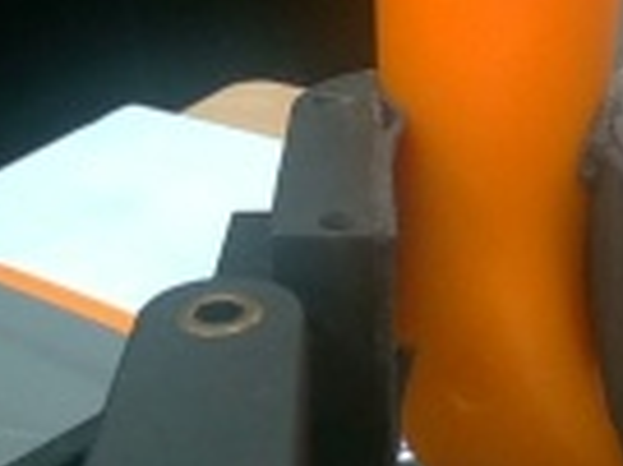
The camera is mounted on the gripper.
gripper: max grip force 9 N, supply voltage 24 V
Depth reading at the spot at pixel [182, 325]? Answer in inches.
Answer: 2.8 inches
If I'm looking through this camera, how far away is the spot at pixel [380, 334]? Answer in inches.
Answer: 3.1 inches
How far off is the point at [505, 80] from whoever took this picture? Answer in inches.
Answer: 3.5 inches
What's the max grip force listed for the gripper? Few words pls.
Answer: 9 N
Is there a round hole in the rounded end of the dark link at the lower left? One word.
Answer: Yes
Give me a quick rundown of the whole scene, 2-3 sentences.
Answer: Close-up of dark gripper parts beside a tall, smooth orange object that narrows in the middle, with another greyish pad on its right side. Behind to the left is a bright white flat panel with an orange strip along its near edge and a tan shape past it. The far background is nearly black.
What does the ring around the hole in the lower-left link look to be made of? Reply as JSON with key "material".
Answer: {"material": "metal"}
